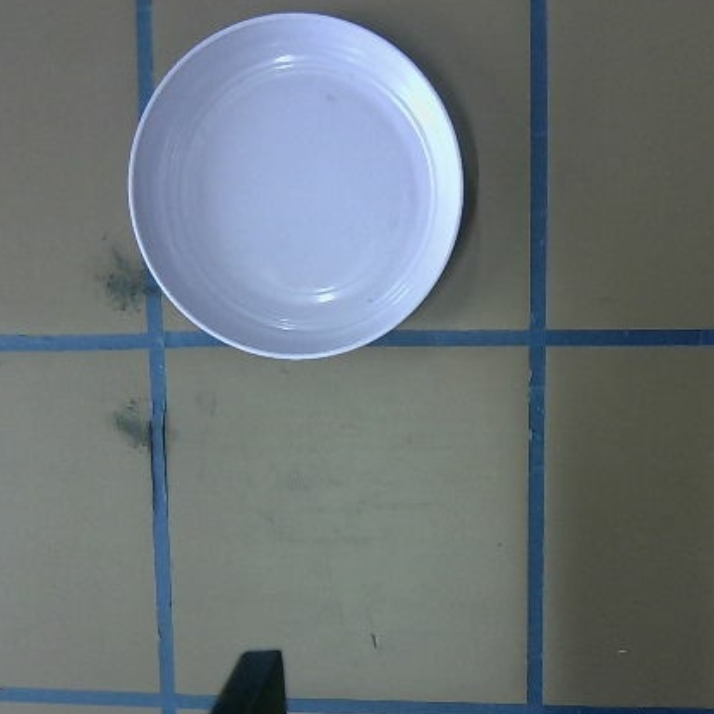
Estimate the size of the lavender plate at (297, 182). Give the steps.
Real span ≈ 20.0 cm
Opposite edges: (296, 14), (296, 359)
Span in pixels = 359 − 14 = 345 px
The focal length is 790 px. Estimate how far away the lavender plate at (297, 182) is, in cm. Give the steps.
Depth = focal length × real span / span in pixels = 790 × 20.0 / 345 = 45.8 cm
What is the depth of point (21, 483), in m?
0.519
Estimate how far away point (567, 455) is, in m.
0.493
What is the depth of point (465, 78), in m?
0.477
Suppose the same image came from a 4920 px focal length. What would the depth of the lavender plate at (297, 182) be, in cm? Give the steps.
Depth = focal length × real span / span in pixels = 4920 × 20.0 / 345 = 285.2 cm
